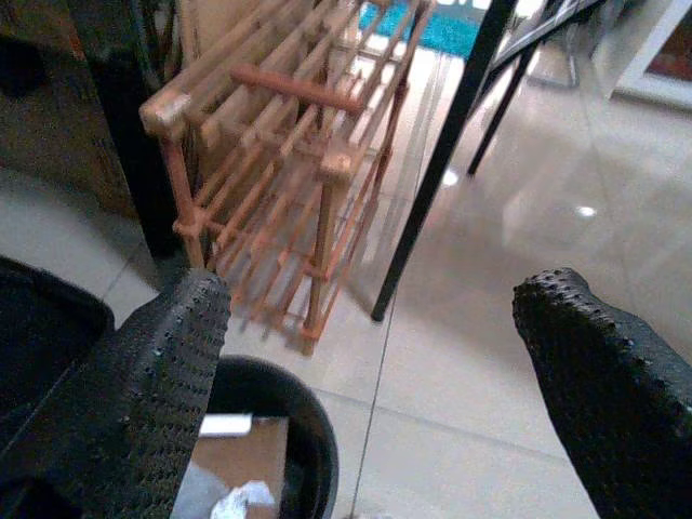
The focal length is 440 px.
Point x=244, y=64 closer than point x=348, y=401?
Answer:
Yes.
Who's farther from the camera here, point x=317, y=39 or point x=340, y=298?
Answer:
Point x=340, y=298.
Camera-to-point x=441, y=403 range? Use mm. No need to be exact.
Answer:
764 mm.
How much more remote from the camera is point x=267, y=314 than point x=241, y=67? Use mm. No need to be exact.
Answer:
316 mm.
